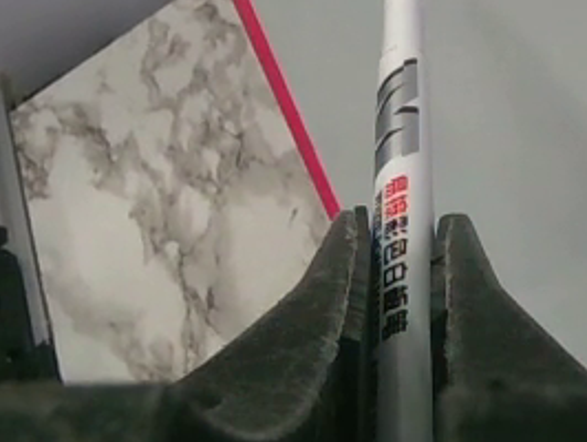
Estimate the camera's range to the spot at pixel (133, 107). 65.3 cm.
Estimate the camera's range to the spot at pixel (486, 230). 29.4 cm.
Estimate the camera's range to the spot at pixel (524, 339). 9.1 cm.
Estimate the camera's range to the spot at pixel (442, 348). 9.2 cm.
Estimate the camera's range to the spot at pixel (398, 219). 13.9 cm.
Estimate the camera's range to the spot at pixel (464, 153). 27.7 cm.
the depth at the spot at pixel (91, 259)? 59.2 cm.
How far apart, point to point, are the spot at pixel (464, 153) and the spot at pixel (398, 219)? 14.5 cm.
